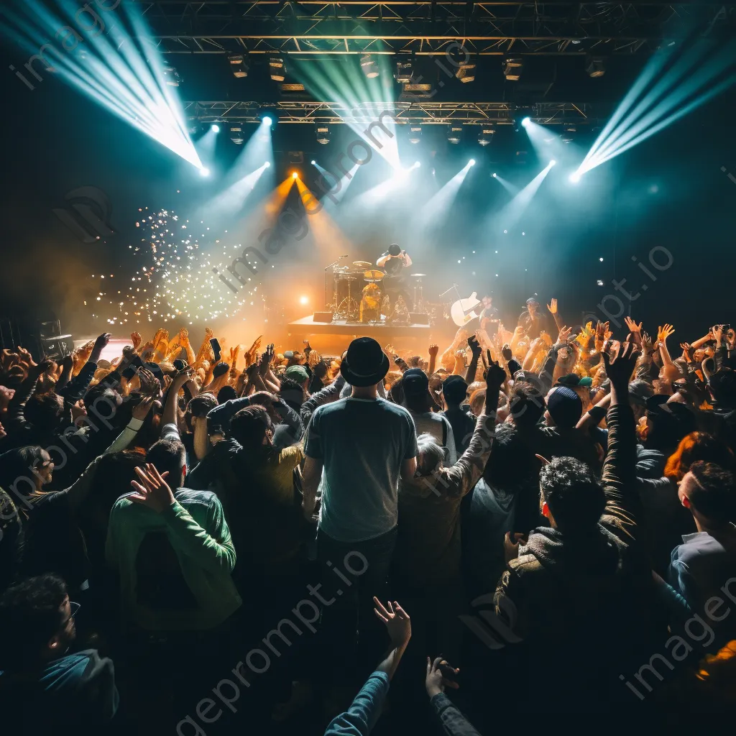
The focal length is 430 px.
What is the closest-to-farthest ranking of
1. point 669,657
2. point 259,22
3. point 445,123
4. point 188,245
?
1. point 669,657
2. point 259,22
3. point 445,123
4. point 188,245

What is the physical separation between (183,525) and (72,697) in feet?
1.78

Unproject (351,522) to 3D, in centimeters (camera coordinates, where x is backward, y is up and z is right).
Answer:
(-207, -74, -8)

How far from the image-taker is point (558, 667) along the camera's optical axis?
4.24 feet

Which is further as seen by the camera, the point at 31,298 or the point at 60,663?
the point at 31,298

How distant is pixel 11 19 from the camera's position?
726cm

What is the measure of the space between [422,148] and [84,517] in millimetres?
14853

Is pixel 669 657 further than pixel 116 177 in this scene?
No

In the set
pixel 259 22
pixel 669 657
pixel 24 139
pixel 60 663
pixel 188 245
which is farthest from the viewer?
pixel 188 245

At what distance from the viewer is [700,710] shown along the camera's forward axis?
55.1 inches

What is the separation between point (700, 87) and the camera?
877 centimetres

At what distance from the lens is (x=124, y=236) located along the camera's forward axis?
12984mm

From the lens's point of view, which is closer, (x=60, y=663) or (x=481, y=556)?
(x=60, y=663)

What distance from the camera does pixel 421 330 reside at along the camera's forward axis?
11.7m

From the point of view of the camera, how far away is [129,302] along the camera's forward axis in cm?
1353

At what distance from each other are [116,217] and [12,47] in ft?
16.9

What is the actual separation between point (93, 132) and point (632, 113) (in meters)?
13.1

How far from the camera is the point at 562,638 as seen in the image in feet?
4.17

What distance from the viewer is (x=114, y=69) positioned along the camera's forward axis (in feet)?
28.8

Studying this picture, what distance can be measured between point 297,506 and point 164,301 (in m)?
13.9

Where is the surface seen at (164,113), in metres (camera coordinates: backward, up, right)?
(-10.62, 6.22, -4.99)

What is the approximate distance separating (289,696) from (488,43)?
1017cm

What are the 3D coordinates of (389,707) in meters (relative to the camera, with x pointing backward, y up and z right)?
(-2.12, -1.66, 0.10)
